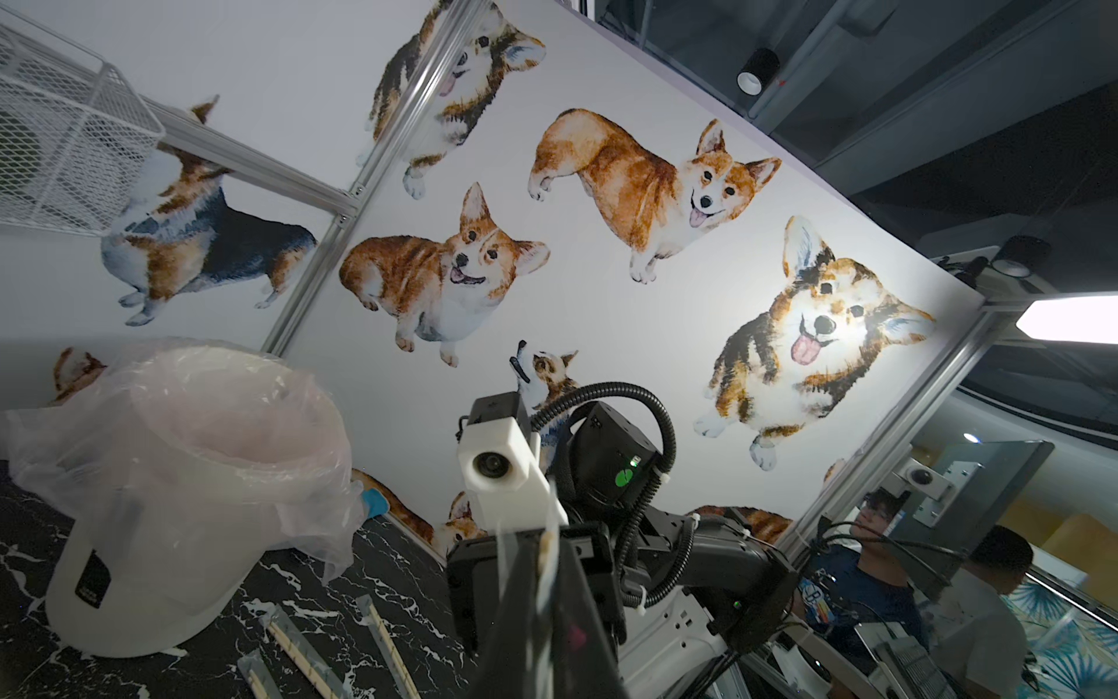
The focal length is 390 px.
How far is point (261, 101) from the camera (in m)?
0.532
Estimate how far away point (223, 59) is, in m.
0.467
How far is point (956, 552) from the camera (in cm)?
49.4
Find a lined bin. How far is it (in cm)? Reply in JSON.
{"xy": [181, 483], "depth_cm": 32.2}
